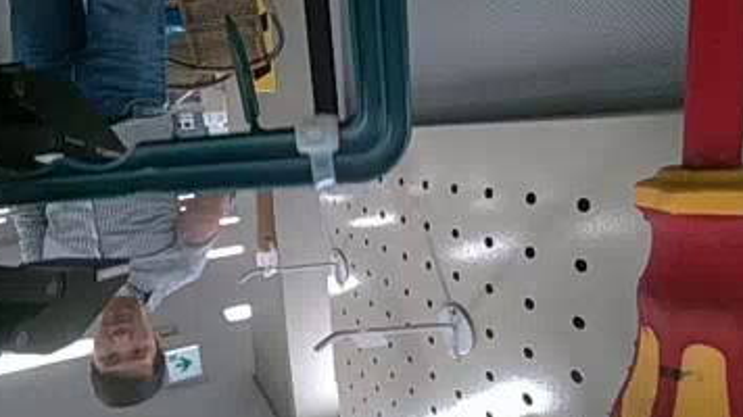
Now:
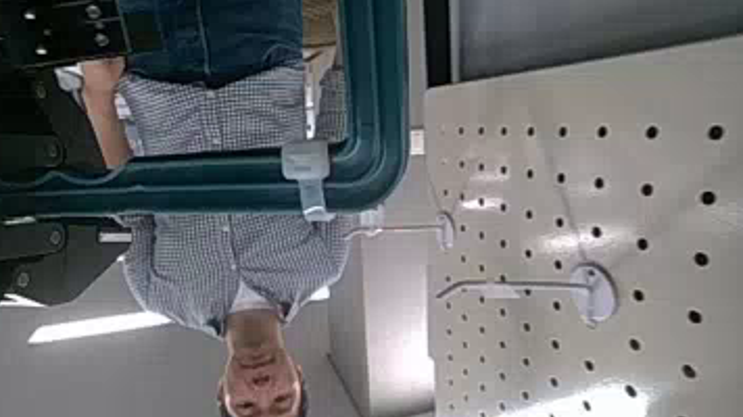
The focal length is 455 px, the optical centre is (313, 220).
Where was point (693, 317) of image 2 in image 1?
[527, 353]
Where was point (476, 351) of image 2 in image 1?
[372, 380]
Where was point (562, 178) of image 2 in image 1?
[427, 226]
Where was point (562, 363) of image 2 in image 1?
[438, 392]
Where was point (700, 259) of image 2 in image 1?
[528, 304]
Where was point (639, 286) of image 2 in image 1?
[489, 325]
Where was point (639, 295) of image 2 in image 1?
[490, 333]
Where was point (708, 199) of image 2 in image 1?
[530, 253]
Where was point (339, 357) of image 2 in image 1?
[263, 375]
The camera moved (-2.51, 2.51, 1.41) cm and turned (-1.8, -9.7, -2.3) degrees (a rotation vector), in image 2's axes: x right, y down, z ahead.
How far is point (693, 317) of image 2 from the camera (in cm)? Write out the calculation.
Match in image 1: (527, 353)
Lens distortion: small
Corrected for the turn = (527, 353) rotated by (1.8, 9.7, 2.3) degrees = (622, 361)
Parallax in x = 622 - 693 = -71 px
Pixels from centre = 622 - 313 = 309 px
Depth = (focal length × move right - pixels from centre × move ahead) / parallax = (455 × (-2.51) - 309 × 1.41) / (-71) = (-1142.05 - 435.69) / (-71) = -1577.74 / (-71) = 22.2 cm
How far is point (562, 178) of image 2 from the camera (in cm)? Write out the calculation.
Match in image 1: (427, 226)
Lens distortion: small
Corrected for the turn = (427, 226) rotated by (1.8, 9.7, 2.3) degrees = (513, 218)
Parallax in x = 513 - 562 = -49 px
Pixels from centre = 513 - 313 = 200 px
Depth = (focal length × move right - pixels from centre × move ahead) / parallax = (455 × (-2.51) - 200 × 1.41) / (-49) = (-1142.05 - 282) / (-49) = -1424.05 / (-49) = 29.1 cm
